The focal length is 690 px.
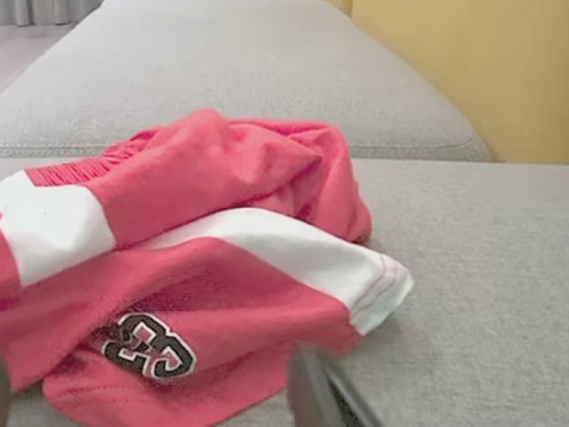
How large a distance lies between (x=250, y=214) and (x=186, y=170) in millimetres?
29

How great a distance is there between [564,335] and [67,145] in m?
0.498

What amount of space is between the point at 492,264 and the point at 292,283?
0.135 m

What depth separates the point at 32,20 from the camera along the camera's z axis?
372.5 centimetres

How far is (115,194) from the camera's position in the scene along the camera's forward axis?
0.755 ft

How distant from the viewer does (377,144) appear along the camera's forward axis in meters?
0.706

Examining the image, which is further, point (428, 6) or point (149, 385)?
point (428, 6)

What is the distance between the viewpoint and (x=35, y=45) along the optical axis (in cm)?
310.5

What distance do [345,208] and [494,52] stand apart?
0.581m

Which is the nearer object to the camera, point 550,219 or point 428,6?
point 550,219

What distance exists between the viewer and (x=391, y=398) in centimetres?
25.3

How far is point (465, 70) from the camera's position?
36.06 inches

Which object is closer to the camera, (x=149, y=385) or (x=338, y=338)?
(x=149, y=385)

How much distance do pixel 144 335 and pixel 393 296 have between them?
0.332 feet

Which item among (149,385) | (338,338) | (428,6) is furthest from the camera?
(428,6)

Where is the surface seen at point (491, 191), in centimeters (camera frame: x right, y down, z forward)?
(12.0, -1.1, 45.0)

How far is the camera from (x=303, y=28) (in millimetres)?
1142

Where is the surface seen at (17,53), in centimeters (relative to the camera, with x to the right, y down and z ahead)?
(-116.4, -71.0, 298.3)

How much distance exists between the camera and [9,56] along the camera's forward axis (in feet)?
9.576

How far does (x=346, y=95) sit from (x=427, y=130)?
0.094m

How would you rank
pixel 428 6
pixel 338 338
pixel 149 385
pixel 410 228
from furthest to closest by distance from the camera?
pixel 428 6
pixel 410 228
pixel 338 338
pixel 149 385

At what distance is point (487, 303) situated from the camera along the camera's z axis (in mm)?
318

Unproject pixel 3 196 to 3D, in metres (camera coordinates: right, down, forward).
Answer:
(-0.096, -0.007, 0.229)
